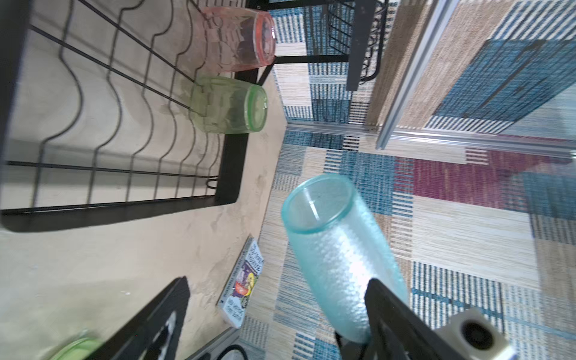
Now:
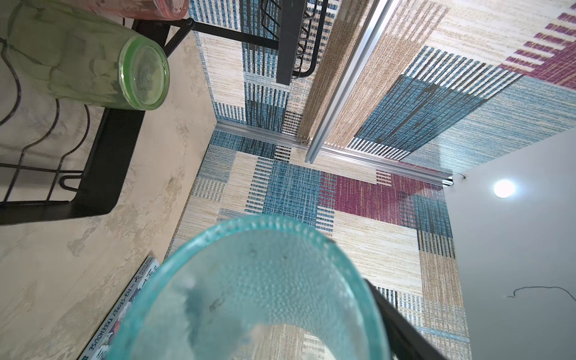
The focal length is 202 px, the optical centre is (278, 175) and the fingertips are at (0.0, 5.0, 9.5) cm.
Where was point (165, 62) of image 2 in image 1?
[265, 97]
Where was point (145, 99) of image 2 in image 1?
[256, 125]
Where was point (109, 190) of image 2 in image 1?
[233, 187]
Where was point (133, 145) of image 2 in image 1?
[244, 155]
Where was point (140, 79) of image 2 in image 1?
[254, 112]
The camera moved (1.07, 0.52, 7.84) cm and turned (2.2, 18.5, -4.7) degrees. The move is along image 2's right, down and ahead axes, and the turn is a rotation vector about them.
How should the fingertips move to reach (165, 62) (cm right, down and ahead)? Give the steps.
Match in image 1: (265, 97)
Lens distortion: small
Without the rotation = (265, 97) rotated by (-2.2, -18.5, 4.7) degrees = (203, 97)
Disparity in x = 203 - 165 = 38 px
Pixels from centre = 203 - 278 = -75 px
Depth = (focal length × move right - pixels from centre × move ahead) / disparity = (202 × 1.07 - (-75) × 7.84) / 38 = (216.14 - (-588)) / 38 = 804.14 / 38 = 21.2 cm
Right of the camera ≈ -11.9 cm
Down from the camera ≈ -11.0 cm
Offset = (right, down, depth) - fingertips = (-11.9, -11.0, 21.2) - (0.0, 5.0, 9.5) = (-11.9, -16.0, 11.7) cm
Is that point where the fingertips would close? no
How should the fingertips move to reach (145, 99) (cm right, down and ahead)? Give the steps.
Match in image 1: (256, 125)
Lens distortion: small
Without the rotation = (256, 125) rotated by (-2.2, -18.5, 4.7) degrees = (190, 125)
Disparity in x = 190 - 145 = 45 px
Pixels from centre = 190 - 278 = -88 px
Depth = (focal length × move right - pixels from centre × move ahead) / disparity = (202 × 1.07 - (-88) × 7.84) / 45 = (216.14 - (-689.92)) / 45 = 906.06 / 45 = 20.1 cm
Right of the camera ≈ -13.2 cm
Down from the camera ≈ -7.0 cm
Offset = (right, down, depth) - fingertips = (-13.2, -7.0, 20.1) - (0.0, 5.0, 9.5) = (-13.2, -12.0, 10.6) cm
Is that point where the fingertips would close? no
